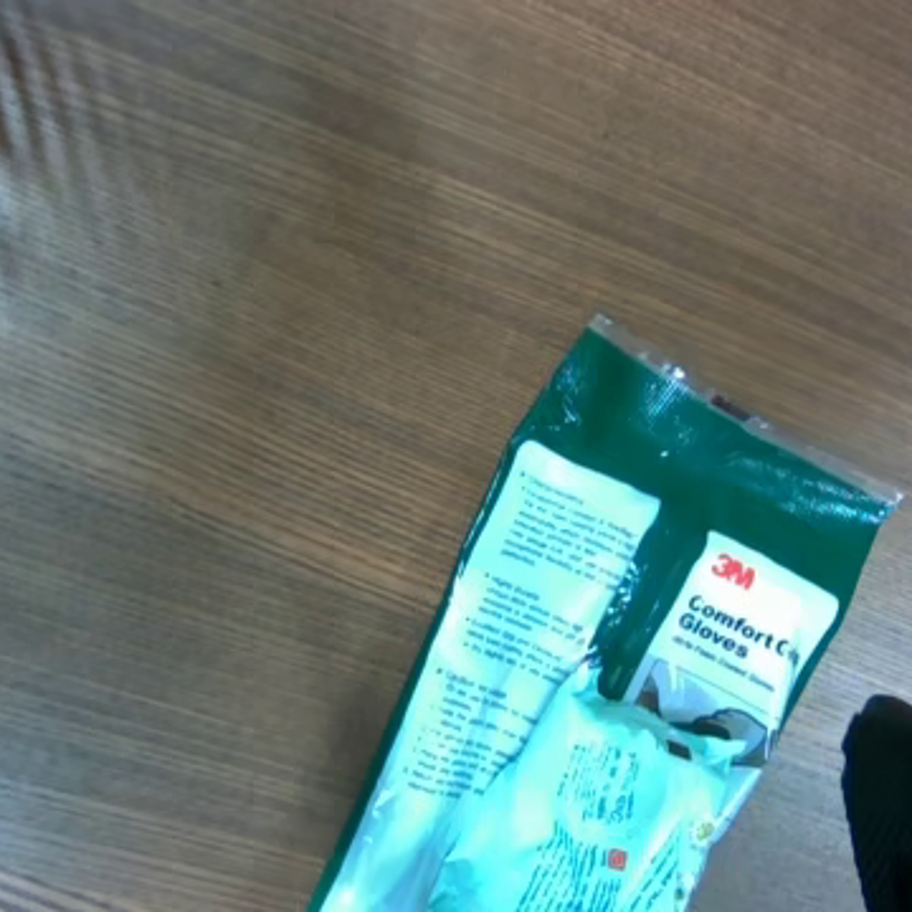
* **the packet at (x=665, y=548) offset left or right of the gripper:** Right 8.2 centimetres
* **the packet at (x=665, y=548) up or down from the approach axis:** Down
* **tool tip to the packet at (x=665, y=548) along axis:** 16.1 centimetres
